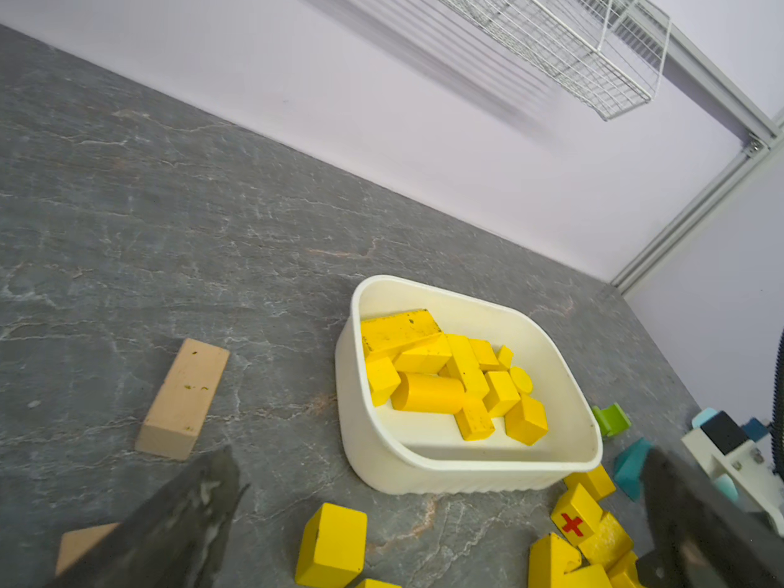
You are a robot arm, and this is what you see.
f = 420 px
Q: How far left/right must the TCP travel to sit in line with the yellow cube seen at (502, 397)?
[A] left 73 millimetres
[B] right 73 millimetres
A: B
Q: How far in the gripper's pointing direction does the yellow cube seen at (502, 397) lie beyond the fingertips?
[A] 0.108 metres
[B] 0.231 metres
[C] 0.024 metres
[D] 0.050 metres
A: B
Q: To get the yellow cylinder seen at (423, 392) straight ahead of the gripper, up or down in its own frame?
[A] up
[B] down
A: B
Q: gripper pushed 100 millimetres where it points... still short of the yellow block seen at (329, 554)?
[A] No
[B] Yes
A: A
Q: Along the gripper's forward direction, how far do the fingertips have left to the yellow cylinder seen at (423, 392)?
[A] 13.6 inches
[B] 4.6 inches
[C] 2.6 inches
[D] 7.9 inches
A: D
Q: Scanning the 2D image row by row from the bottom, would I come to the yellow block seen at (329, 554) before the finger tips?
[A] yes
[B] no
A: A
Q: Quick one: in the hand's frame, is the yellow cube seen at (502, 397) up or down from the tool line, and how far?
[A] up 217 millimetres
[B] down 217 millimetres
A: B
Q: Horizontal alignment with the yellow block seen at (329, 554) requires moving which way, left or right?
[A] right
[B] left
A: B
